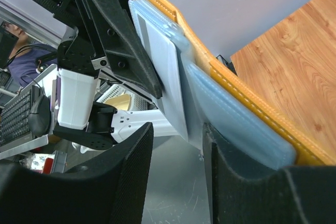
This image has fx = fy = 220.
The pale credit card seen at (168, 79) sits 3.4 centimetres from the gripper's fingertips.
